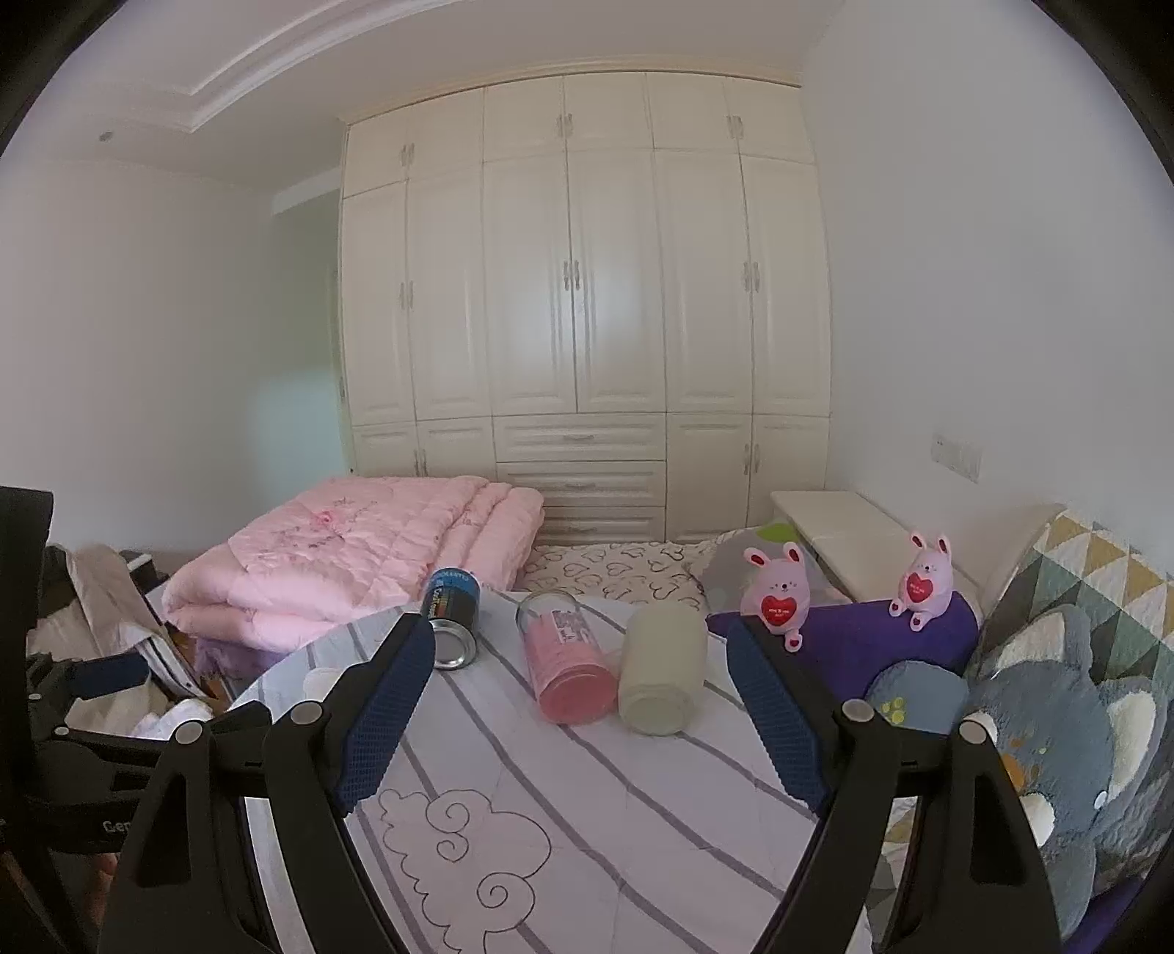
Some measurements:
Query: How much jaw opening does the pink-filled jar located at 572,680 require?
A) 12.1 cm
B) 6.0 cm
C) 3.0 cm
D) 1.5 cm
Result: B
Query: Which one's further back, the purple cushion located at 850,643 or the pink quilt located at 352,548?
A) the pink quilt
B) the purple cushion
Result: A
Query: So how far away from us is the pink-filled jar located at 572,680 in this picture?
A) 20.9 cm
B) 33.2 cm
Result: B
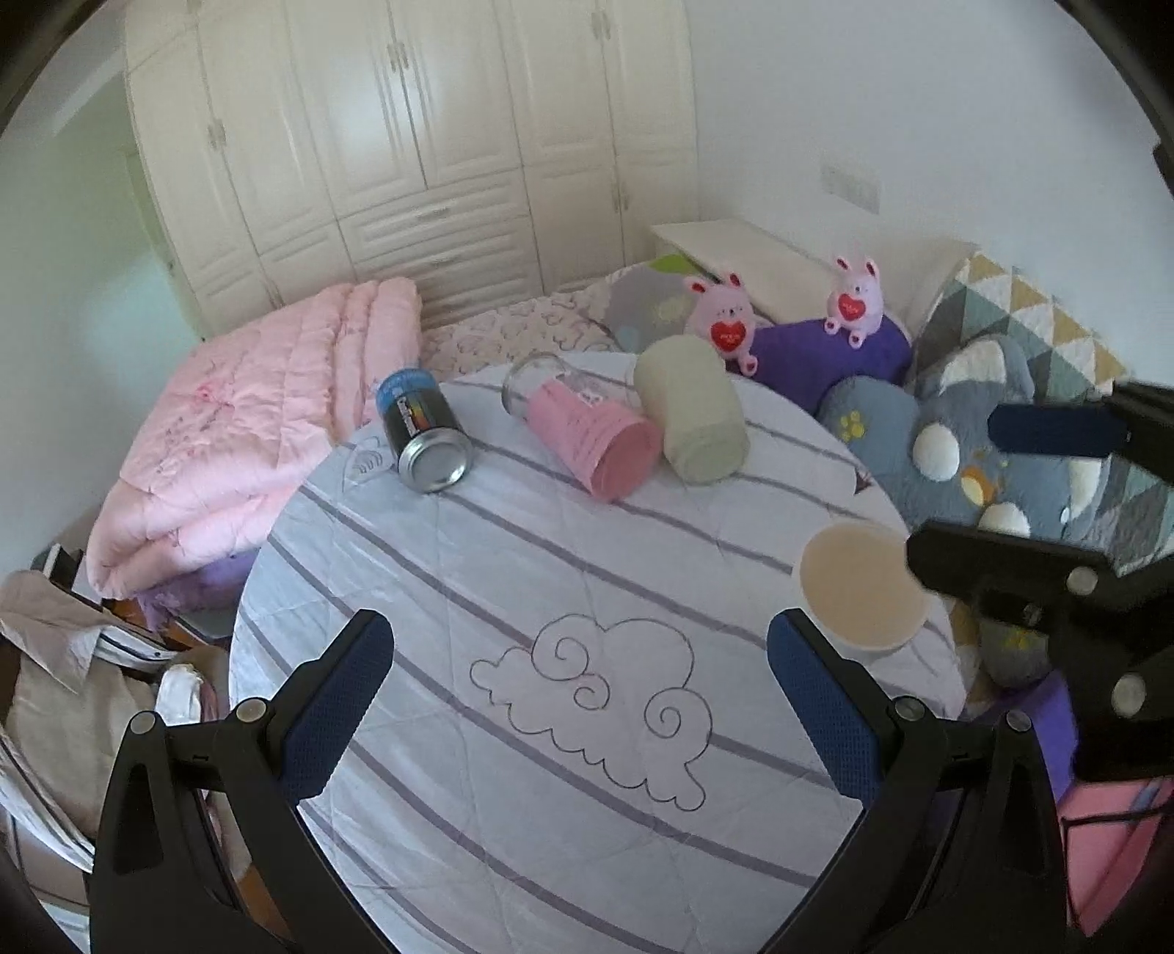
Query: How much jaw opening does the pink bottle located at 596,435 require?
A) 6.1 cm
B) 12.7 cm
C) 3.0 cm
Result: A
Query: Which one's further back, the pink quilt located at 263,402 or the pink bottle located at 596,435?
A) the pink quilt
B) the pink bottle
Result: A
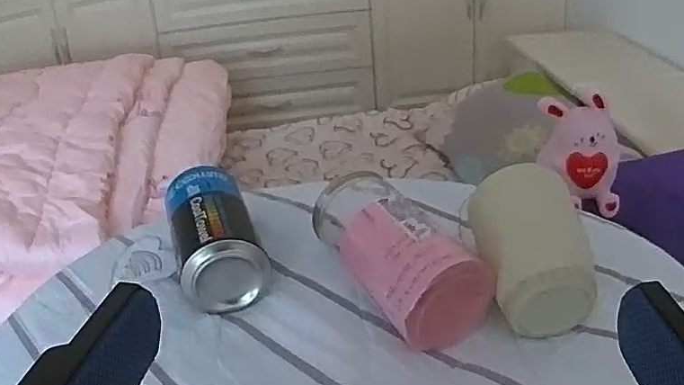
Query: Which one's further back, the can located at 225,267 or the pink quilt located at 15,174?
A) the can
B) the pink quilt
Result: B
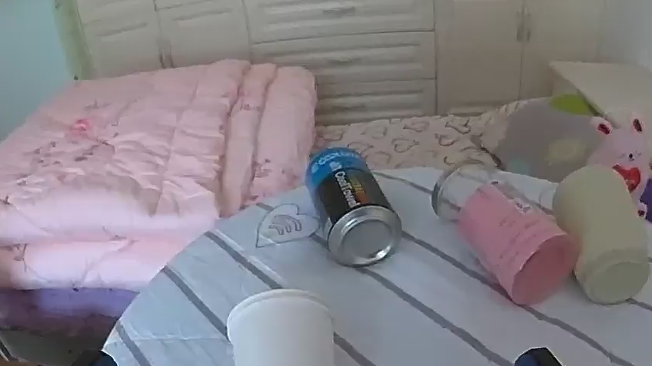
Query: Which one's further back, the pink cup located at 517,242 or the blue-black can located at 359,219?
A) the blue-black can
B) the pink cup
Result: A
